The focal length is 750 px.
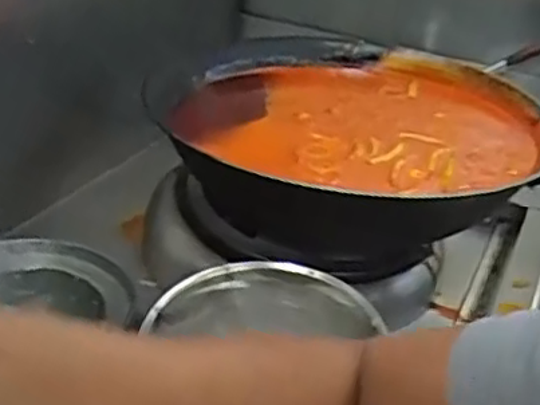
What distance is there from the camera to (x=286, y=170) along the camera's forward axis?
3.351ft

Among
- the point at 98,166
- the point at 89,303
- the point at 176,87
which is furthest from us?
the point at 98,166

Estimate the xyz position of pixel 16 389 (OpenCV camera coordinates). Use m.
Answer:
(-0.093, 0.069, 0.277)

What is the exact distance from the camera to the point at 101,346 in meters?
0.306

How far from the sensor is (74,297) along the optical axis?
1008mm

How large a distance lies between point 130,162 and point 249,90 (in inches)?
10.13

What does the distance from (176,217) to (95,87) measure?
26.8 cm

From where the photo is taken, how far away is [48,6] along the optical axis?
1.245 m

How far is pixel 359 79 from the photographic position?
144.5 cm

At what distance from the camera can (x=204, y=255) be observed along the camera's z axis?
1.200 metres

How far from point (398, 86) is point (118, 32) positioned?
52.4 cm

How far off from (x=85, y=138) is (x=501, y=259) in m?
0.835

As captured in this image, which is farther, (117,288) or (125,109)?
(125,109)

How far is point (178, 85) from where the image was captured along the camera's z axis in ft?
4.325

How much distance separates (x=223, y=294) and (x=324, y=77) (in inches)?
23.86

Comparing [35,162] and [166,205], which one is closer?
[166,205]

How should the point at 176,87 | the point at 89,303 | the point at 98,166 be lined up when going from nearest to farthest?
1. the point at 89,303
2. the point at 176,87
3. the point at 98,166

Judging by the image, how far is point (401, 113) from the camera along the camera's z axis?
1316mm

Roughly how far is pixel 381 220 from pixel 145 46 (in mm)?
515

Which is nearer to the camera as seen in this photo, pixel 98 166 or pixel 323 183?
pixel 323 183

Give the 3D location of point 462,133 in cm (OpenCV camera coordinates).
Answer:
(31.5, -11.3, 123.4)

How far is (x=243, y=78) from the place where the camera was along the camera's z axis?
1397 mm

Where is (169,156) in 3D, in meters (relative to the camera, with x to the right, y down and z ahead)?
(-0.181, -0.083, 1.359)
